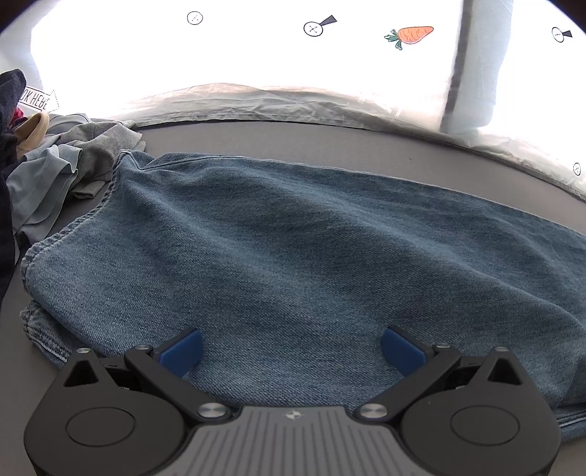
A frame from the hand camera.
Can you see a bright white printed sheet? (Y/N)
Y

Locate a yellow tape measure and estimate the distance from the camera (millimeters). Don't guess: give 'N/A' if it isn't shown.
N/A

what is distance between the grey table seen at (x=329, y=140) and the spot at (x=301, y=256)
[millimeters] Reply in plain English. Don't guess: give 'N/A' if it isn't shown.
I'd say 222 millimeters.

